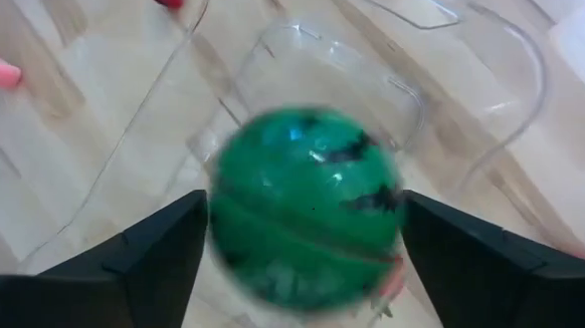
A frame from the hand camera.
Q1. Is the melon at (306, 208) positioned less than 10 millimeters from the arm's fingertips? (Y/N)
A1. N.

